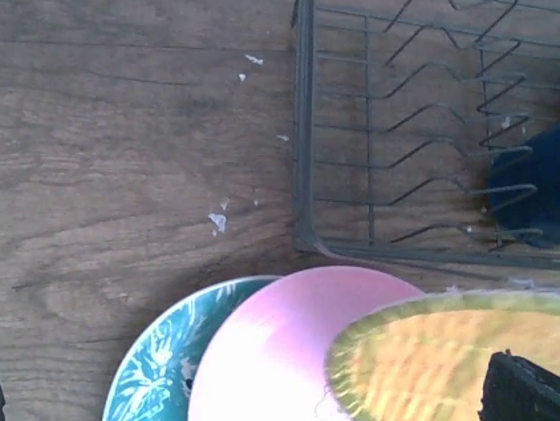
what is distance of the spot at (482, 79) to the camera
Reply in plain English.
I'd estimate 48.0 centimeters.

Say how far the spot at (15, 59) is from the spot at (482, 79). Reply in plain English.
Around 39.7 centimeters.

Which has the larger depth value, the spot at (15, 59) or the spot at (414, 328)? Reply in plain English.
The farther one is the spot at (15, 59).

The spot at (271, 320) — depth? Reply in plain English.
The depth is 35.6 centimeters.

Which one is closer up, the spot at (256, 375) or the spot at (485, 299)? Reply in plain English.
The spot at (485, 299) is in front.

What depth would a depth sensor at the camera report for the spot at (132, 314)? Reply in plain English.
Close to 36.3 centimeters.

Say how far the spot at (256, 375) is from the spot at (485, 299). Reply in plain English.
Approximately 19.2 centimeters.

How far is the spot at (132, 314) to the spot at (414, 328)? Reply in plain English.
I'd say 21.6 centimeters.

